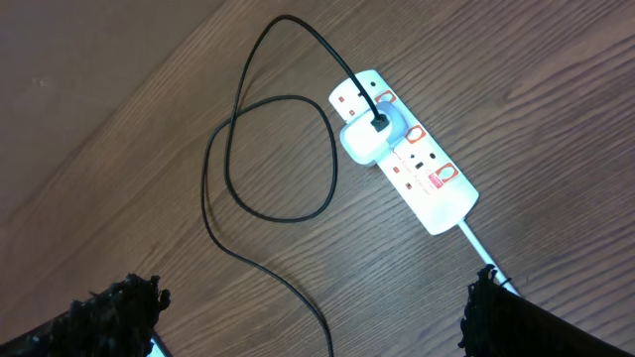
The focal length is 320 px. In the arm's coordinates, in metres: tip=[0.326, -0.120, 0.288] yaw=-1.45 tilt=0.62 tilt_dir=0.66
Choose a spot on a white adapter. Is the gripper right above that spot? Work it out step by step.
White adapter: pixel (395, 144)
Where the gripper would land: (404, 229)
Error right in the image ≈ -0.005 m
Error up in the image ≈ 0.093 m
Image right, in the arm's axes = (cos(yaw), sin(yaw)) = (cos(-1.45), sin(-1.45)) = (0.121, -0.993)
Image up, in the arm's axes = (-sin(yaw), cos(yaw)) = (0.993, 0.121)
Move = error right × image right + error up × image up = -0.005 × (0.121, -0.993) + 0.093 × (0.993, 0.121) = (0.092, 0.016) m
New position = tip + move = (0.326, -0.120) + (0.092, 0.016) = (0.418, -0.104) m
Distance to move = √(0.092² + 0.016²) = 0.093 m
Lined up (within 0.02 m)? 0.093 ≥ 0.02, so no
